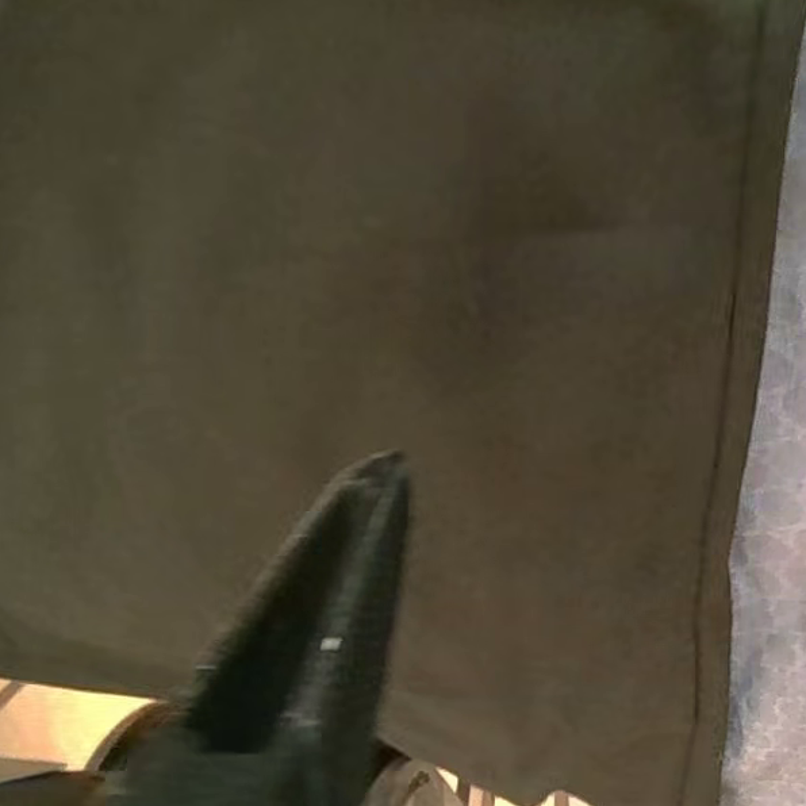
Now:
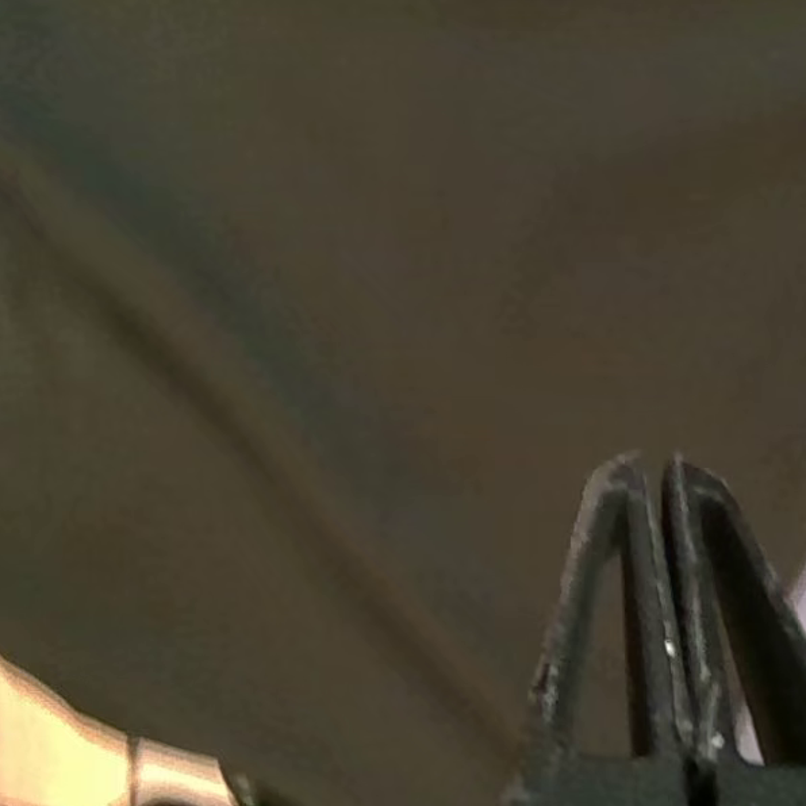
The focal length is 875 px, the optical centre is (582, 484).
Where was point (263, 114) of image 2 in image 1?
out of view
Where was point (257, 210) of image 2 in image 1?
out of view
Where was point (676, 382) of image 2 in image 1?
out of view
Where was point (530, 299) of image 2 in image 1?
out of view
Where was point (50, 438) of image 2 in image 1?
out of view
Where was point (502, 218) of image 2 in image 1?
out of view
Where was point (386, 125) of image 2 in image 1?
out of view
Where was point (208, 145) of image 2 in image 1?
out of view
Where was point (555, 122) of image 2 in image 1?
out of view
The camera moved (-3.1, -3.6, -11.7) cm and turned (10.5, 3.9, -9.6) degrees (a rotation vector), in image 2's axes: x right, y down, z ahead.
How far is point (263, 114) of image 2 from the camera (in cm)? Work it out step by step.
Match in image 1: out of view, so can't triangulate
Depth by eye ≈ 20.8 cm
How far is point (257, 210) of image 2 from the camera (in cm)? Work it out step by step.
Match in image 1: out of view, so can't triangulate
Depth by eye ≈ 21.6 cm
